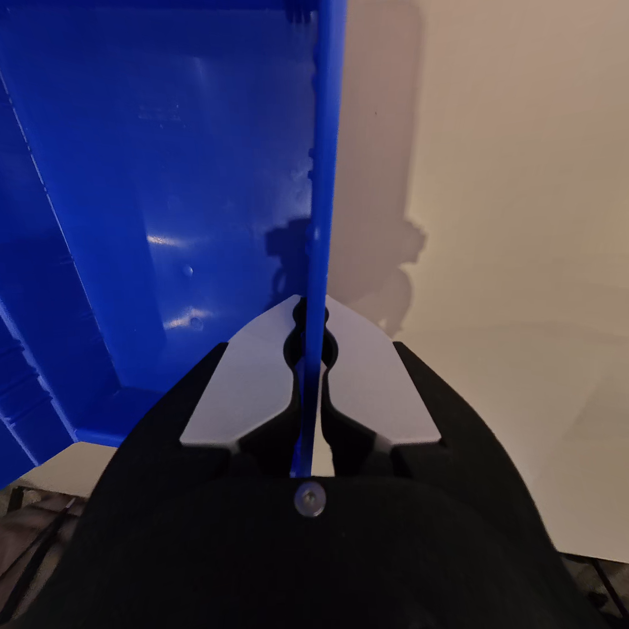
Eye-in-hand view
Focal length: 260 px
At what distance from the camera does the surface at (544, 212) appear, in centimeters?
14.5 centimeters from the camera.
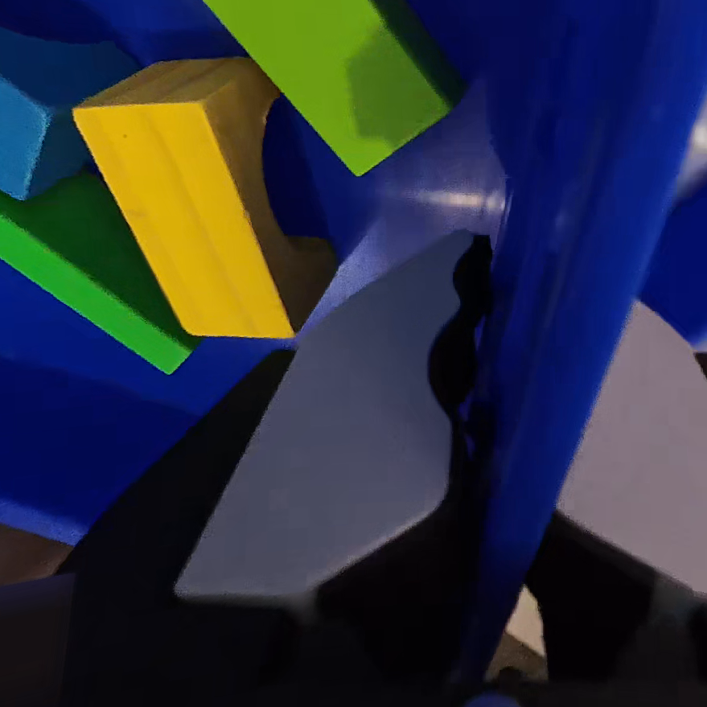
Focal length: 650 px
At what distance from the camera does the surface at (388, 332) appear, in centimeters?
10.2 centimeters from the camera.
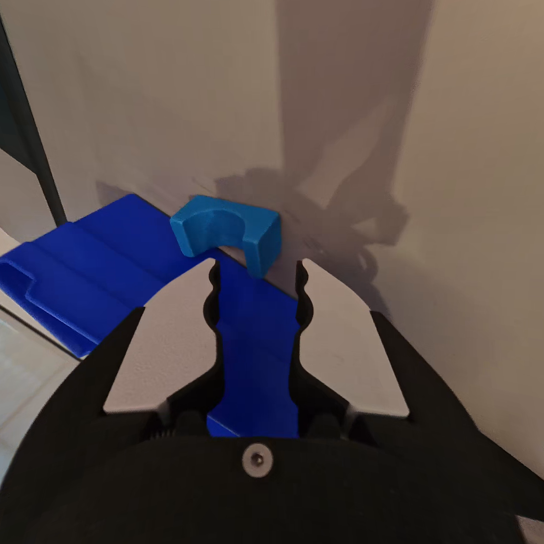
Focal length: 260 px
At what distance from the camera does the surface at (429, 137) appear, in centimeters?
10.1 centimeters from the camera.
